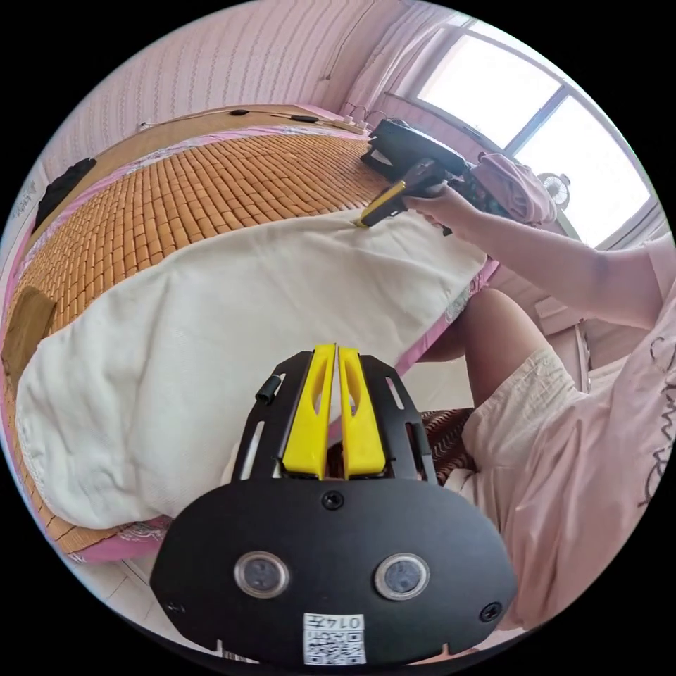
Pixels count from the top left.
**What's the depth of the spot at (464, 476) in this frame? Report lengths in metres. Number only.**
0.285

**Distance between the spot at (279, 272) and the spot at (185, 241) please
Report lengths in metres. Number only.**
0.215

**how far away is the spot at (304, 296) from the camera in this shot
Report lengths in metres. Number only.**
0.279

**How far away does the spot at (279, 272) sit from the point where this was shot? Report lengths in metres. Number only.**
0.278

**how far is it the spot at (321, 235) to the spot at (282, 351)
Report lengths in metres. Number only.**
0.229

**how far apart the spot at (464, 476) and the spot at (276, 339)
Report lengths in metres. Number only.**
0.411

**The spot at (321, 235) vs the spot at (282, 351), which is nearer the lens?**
spot at (282, 351)

